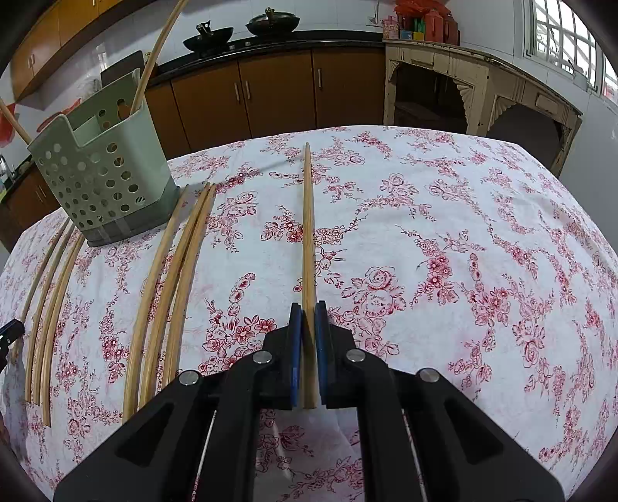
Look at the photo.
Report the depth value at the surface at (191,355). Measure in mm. 117
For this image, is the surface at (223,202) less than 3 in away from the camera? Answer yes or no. no
